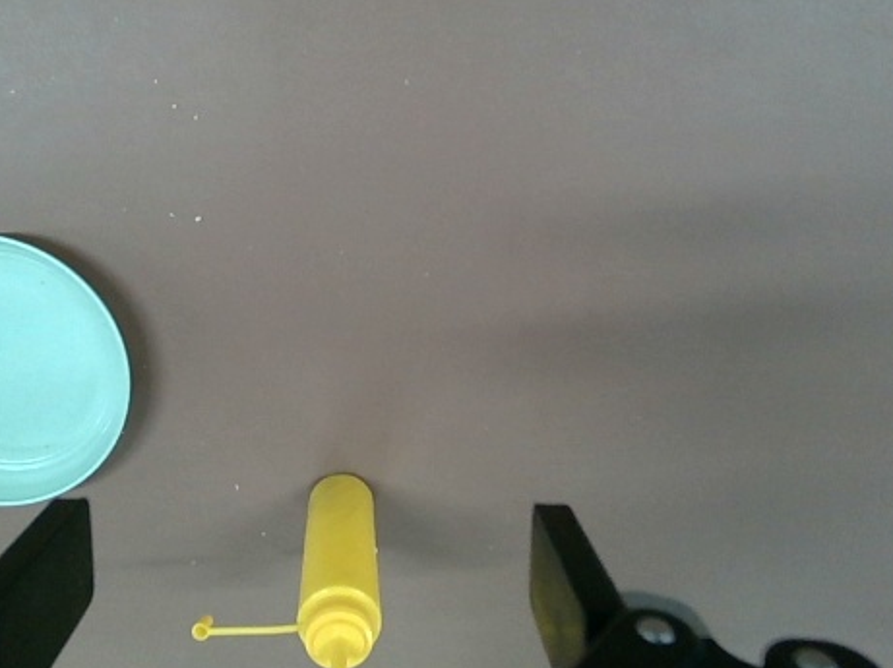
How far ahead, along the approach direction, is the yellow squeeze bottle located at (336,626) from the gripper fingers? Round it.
About 23 centimeters

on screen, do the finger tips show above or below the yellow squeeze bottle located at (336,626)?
Above

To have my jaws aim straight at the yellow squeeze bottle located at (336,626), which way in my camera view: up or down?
Down

